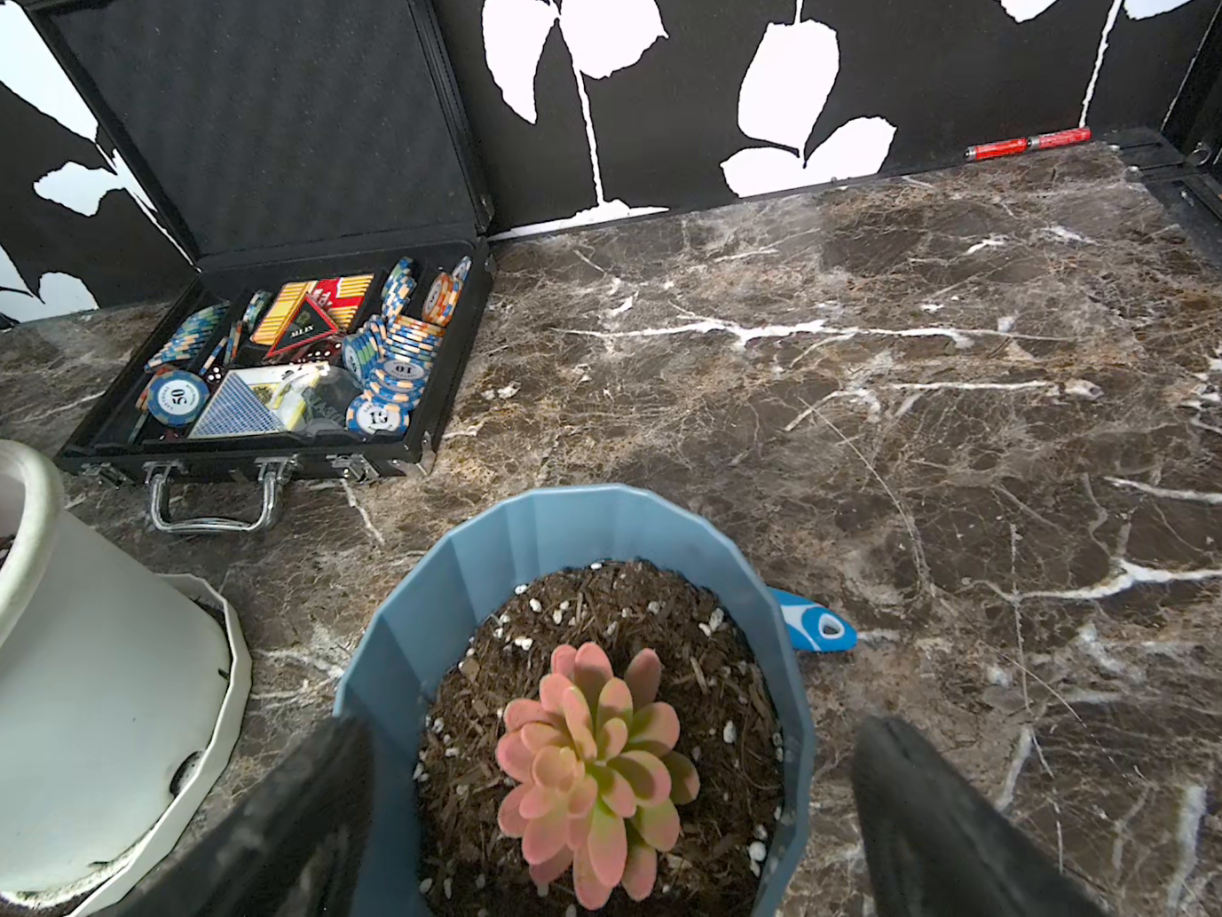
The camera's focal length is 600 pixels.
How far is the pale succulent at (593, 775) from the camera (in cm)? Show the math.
Actual size ≈ 5.5 cm
Edges: (512, 778), (696, 773)
Apparent size = √((696 - 512)² + (778 - 773)²) = 184 px
Depth = focal length × actual size / apparent size = 600 × 5.5 / 184 = 17.9 cm
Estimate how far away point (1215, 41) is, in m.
0.417
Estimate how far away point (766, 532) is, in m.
0.316
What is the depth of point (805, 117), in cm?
47.4
